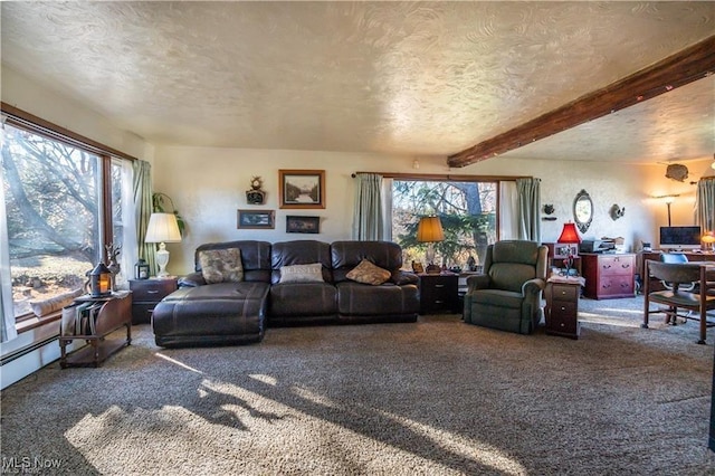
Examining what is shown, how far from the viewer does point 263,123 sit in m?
3.79

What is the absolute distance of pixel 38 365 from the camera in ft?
8.96

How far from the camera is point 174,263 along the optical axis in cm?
496

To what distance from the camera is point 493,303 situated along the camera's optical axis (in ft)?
12.5

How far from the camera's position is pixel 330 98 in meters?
3.04

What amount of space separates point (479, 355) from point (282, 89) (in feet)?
9.70

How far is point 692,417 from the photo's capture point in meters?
2.03

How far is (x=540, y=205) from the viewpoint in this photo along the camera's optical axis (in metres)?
5.74

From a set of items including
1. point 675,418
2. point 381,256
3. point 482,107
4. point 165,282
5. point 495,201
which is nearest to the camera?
point 675,418

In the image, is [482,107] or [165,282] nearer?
[482,107]

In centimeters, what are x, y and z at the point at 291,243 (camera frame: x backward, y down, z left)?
(-474, 7, 96)

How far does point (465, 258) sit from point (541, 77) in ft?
11.6

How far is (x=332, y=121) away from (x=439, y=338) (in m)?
2.65

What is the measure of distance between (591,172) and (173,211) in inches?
281

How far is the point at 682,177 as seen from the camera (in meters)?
5.95

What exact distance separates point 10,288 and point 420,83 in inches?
138

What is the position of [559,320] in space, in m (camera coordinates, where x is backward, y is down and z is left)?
(-3.55, 0.89, -2.18)

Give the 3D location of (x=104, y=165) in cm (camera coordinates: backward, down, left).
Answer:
(-380, -83, 292)

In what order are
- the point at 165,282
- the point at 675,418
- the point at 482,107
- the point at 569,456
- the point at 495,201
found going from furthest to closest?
the point at 495,201, the point at 165,282, the point at 482,107, the point at 675,418, the point at 569,456

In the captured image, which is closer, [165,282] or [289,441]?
[289,441]

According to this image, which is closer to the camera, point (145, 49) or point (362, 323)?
point (145, 49)

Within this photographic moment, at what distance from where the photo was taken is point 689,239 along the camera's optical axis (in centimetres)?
571

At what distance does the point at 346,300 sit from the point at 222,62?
8.96ft
